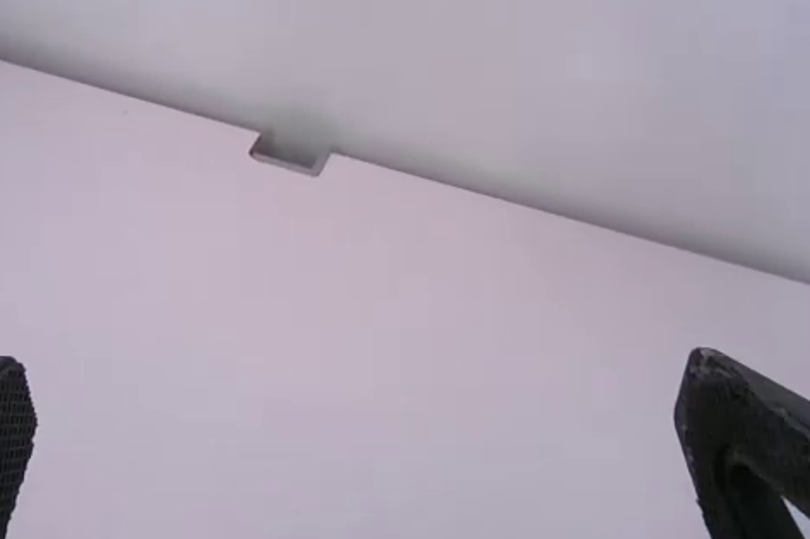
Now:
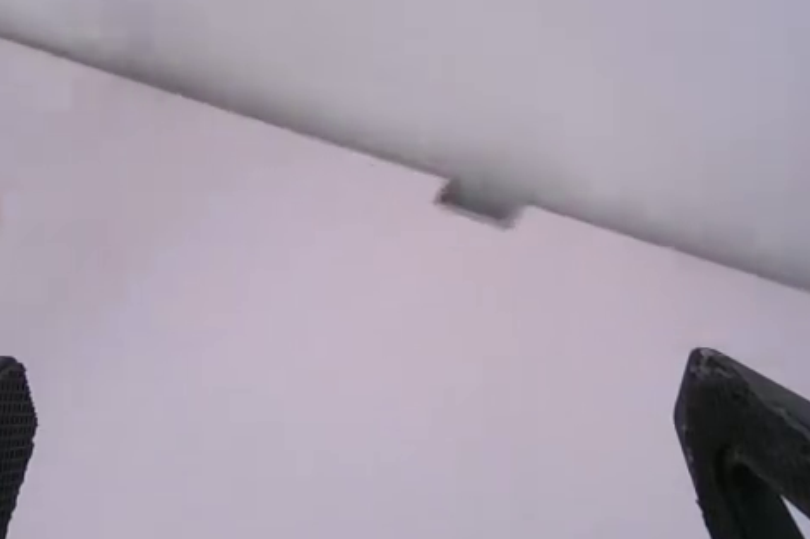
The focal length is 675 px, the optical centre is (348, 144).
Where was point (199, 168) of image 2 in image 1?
[8, 127]
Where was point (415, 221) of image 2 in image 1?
[229, 171]
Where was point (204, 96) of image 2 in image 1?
[11, 55]
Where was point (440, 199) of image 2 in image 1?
[252, 151]
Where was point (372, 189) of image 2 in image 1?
[188, 142]
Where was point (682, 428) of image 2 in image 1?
on the gripper
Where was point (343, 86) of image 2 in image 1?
[158, 44]
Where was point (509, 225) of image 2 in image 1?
[316, 173]
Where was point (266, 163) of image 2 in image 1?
[80, 120]
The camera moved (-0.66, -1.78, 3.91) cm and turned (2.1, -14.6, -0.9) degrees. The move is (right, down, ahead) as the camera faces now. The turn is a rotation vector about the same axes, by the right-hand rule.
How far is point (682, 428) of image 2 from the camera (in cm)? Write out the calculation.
Same point in image 1: it moves with the camera, so can't triangulate
Depth by eye ≈ 9.4 cm
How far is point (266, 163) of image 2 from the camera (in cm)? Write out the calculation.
Same point in image 1: (80, 120)
Lens distortion: small
Corrected for the turn = (80, 120) rotated by (-2.1, 14.6, 0.9) degrees = (265, 143)
Disparity in y = 143 - 163 = -20 px
Pixels from centre = 143 - 144 = -1 px
Depth = (focal length * move down - pixels from centre * move ahead) / disparity = (675 * (-1.78) - (-1) * 3.91) / (-20) = (-1201.5 - (-3.91)) / (-20) = -1197.59 / (-20) = 59.9 cm
